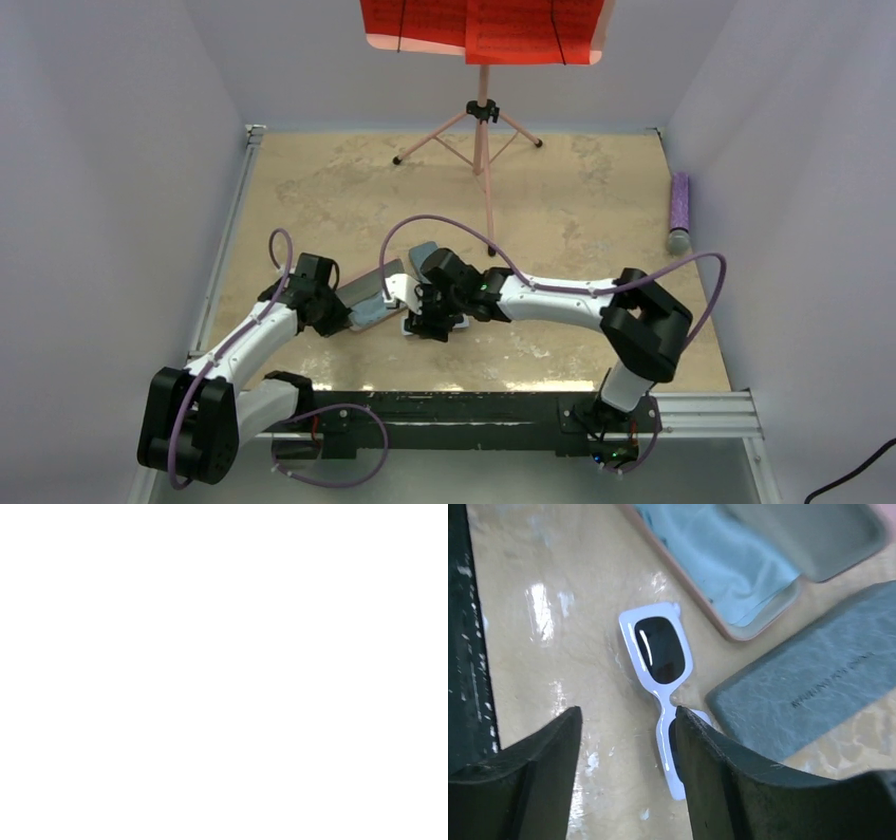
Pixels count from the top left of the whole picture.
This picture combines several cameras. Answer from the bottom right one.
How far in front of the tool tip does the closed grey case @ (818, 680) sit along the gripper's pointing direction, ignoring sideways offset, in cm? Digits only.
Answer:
5.9
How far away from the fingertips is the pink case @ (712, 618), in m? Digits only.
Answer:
0.138
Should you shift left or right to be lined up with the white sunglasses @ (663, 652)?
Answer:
right
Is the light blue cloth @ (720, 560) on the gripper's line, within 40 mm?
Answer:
no
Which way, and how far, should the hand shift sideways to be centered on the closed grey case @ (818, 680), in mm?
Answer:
133 right
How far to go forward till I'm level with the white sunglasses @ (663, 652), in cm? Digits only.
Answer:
8.0
